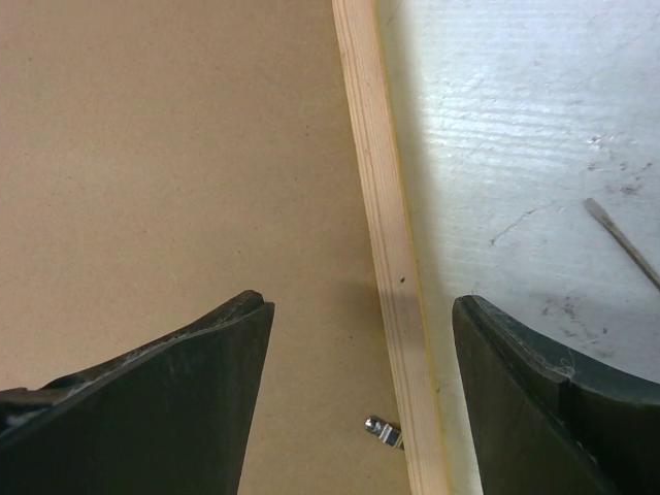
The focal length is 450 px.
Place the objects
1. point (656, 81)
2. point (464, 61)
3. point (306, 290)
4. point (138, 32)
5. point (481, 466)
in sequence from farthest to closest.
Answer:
point (138, 32) → point (306, 290) → point (464, 61) → point (656, 81) → point (481, 466)

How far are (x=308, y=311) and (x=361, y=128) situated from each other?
84 mm

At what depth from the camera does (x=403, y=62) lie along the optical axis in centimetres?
17.8

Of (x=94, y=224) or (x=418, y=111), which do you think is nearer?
(x=418, y=111)

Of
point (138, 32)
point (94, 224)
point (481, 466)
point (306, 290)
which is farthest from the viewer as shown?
point (94, 224)

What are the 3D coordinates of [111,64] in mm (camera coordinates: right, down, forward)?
(-111, -94, 238)

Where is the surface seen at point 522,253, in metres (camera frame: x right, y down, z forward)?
(0.073, 0.002, 0.165)

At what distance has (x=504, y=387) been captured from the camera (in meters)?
0.09

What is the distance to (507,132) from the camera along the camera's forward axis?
0.16m

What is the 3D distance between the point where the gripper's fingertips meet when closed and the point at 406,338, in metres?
0.05

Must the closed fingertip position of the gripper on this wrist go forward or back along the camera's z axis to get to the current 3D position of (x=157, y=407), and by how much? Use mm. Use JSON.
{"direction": "back", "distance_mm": 75}

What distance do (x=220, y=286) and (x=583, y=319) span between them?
6.31 inches

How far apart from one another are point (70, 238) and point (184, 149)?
8.9cm

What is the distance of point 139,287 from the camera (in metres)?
0.24

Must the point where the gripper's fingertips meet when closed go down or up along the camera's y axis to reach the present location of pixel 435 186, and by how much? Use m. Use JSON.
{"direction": "up", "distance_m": 0.043}

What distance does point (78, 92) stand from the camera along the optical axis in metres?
0.25

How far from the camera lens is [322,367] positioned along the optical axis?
20.4cm

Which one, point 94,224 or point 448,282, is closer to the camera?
point 448,282

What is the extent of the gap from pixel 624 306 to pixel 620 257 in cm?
1.8

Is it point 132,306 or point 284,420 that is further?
point 132,306

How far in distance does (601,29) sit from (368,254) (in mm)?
118

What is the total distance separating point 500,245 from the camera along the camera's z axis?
0.17 metres

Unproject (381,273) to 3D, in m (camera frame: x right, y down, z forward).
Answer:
(0.022, 0.011, 0.187)

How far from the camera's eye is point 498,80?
161 millimetres

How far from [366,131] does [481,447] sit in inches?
4.87

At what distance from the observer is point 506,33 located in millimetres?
157

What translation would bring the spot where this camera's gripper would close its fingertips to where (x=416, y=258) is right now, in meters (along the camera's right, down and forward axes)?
(0.026, -0.014, 0.036)
